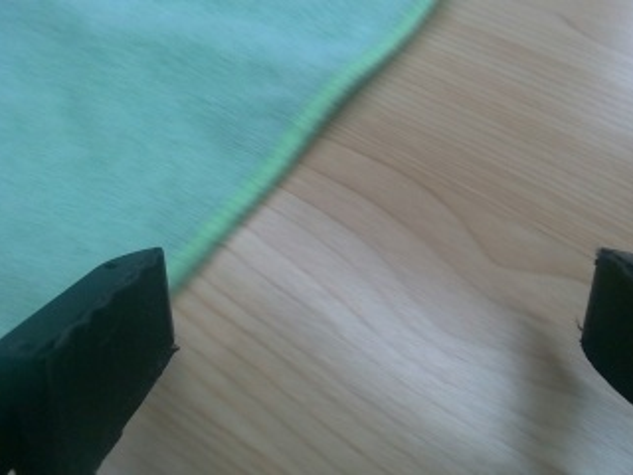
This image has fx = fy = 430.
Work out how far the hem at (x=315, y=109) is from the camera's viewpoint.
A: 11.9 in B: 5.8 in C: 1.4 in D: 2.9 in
B: 5.8 in
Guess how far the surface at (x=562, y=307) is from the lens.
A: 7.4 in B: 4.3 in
B: 4.3 in
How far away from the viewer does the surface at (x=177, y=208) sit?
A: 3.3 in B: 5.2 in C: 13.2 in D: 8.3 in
B: 5.2 in
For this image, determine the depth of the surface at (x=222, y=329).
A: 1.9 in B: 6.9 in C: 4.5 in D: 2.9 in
C: 4.5 in
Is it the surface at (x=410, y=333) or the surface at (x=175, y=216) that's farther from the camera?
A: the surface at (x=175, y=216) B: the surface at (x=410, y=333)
A: the surface at (x=175, y=216)
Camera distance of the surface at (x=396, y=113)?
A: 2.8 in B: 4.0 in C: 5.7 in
C: 5.7 in
